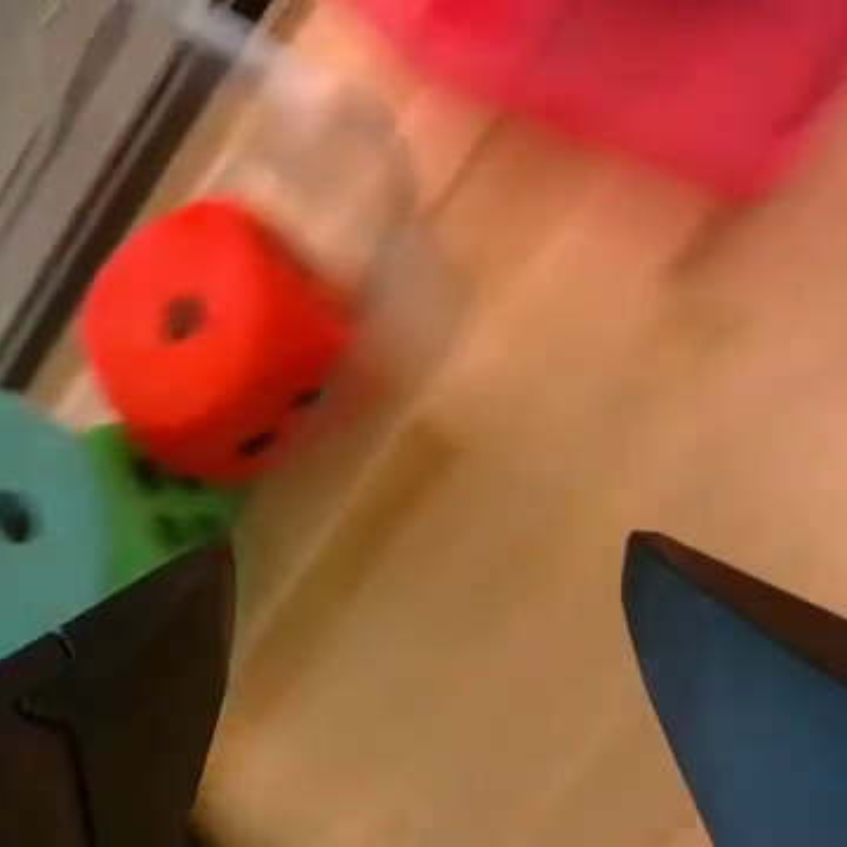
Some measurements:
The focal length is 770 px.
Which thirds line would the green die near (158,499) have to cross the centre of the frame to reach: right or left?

Right.

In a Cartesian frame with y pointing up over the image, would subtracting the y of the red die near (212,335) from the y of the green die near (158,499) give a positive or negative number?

Negative.

